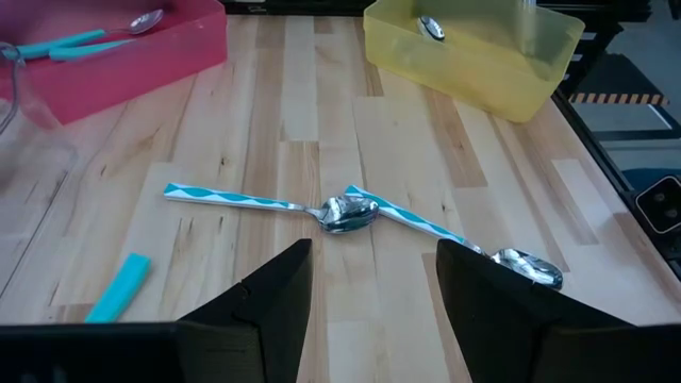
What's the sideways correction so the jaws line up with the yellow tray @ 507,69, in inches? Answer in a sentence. With respect to the gripper tips, the lateral displacement of the yellow tray @ 507,69 is 6.9 in to the right.
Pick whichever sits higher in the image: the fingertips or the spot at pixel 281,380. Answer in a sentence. In the image, the fingertips appear higher than the spot at pixel 281,380.
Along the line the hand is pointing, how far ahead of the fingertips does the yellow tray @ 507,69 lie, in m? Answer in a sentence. Looking down the gripper's axis, the fingertips are behind the yellow tray @ 507,69 by 0.320 m.
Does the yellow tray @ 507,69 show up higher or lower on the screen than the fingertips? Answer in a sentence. The yellow tray @ 507,69 is higher in the 2D image.
